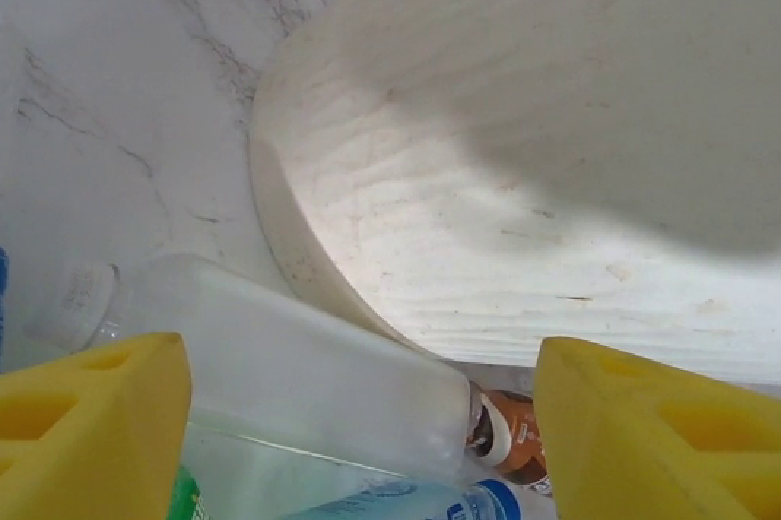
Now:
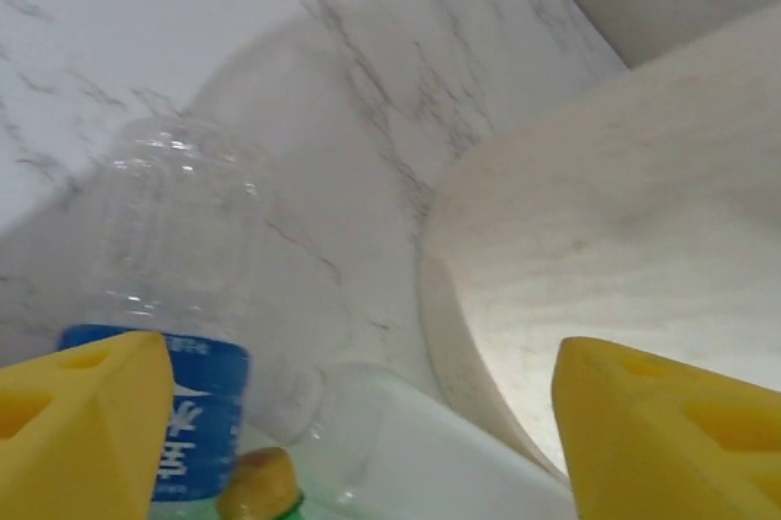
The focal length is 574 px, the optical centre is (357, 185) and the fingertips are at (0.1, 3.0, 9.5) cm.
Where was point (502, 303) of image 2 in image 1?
[328, 172]
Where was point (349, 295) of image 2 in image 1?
[165, 189]
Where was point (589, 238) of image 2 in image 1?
[401, 85]
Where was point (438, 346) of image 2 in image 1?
[275, 234]
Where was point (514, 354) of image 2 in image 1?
[344, 224]
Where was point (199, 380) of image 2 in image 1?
out of view
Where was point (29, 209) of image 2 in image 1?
out of view
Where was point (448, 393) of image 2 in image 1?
[293, 282]
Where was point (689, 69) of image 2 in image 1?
out of view
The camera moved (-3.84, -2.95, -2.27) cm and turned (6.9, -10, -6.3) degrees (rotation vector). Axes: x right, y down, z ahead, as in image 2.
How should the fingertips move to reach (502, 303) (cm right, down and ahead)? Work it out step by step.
Same point in image 1: (328, 172)
Lens distortion: small
Without the rotation = (328, 172) rotated by (-6.9, 10, 6.3) degrees = (426, 244)
Disparity in x = 426 − 502 = -76 px
Pixels from centre = 426 − 357 = 69 px
Depth = (focal length × move right − pixels from centre × move ahead) ÷ disparity = (574 × (-3.84) − 69 × (-2.27)) ÷ (-76) = (-2204.16 − (-156.63)) ÷ (-76) = -2047.53 ÷ (-76) = 26.9 cm
Right of the camera = (x − centre x) × depth ÷ focal length = (502 − 357) × 26.9 ÷ 574 = 6.8 cm
Down from the camera = (y − centre y) × depth ÷ focal length = (303 − 185) × 26.9 ÷ 574 = 5.5 cm
Offset = (right, down, depth) − fingertips = (6.8, 5.5, 26.9) − (0.1, 3.0, 9.5) = (6.7, 2.5, 17.4) cm
Between the fingers? no
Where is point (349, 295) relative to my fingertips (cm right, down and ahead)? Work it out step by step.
Same point in image 1: (165, 189)
Lens distortion: small
Without the rotation = (165, 189) rotated by (-6.9, 10, 6.3) degrees = (267, 242)
Disparity in x = 267 − 349 = -82 px
Pixels from centre = 267 − 357 = -90 px
Depth = (focal length × move right − pixels from centre × move ahead) ÷ disparity = (574 × (-3.84) − (-90) × (-2.27)) ÷ (-82) = (-2204.16 − 204.3) ÷ (-82) = -2408.46 ÷ (-82) = 29.4 cm
Right of the camera = (x − centre x) × depth ÷ focal length = (349 − 357) × 29.4 ÷ 574 = -0.4 cm
Down from the camera = (y − centre y) × depth ÷ focal length = (295 − 185) × 29.4 ÷ 574 = 5.6 cm
Offset = (right, down, depth) − fingertips = (-0.4, 5.6, 29.4) − (0.1, 3.0, 9.5) = (-0.5, 2.6, 19.9) cm
Between the fingers? no
